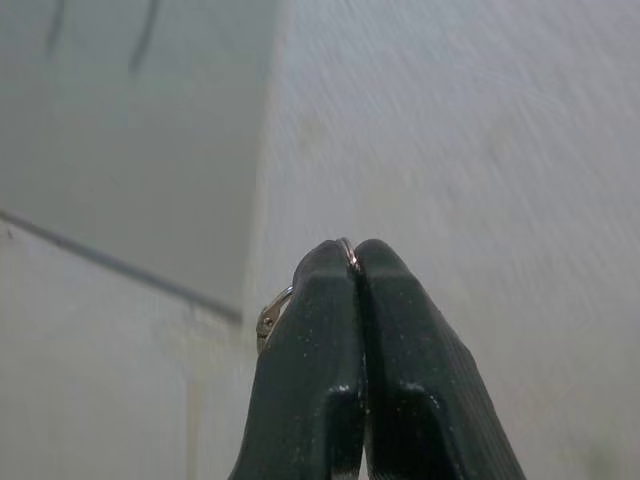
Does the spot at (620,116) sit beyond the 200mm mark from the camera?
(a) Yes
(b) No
(b) No
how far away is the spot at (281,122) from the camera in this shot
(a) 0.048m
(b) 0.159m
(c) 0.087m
(b) 0.159m
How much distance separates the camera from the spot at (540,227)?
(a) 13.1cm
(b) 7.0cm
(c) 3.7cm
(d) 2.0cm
(a) 13.1cm
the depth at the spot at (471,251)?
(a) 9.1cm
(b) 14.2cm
(b) 14.2cm
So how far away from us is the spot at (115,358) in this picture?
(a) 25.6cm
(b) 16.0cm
(a) 25.6cm
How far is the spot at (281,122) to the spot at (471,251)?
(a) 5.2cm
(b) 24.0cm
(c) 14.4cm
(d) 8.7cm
(d) 8.7cm
